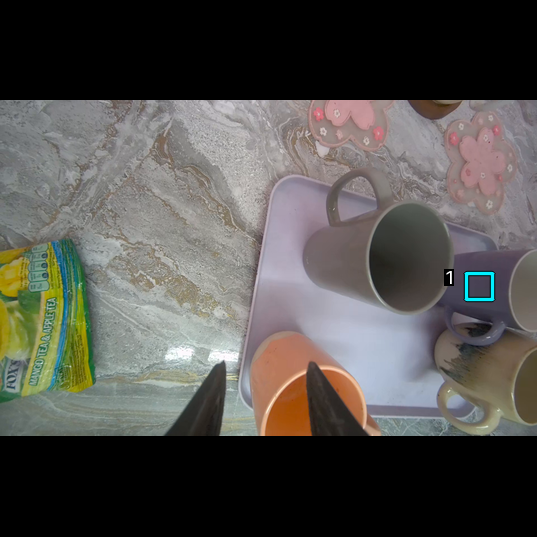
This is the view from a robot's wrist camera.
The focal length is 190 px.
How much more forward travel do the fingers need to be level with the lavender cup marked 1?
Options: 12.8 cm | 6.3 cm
12.8 cm
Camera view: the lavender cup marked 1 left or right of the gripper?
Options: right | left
right
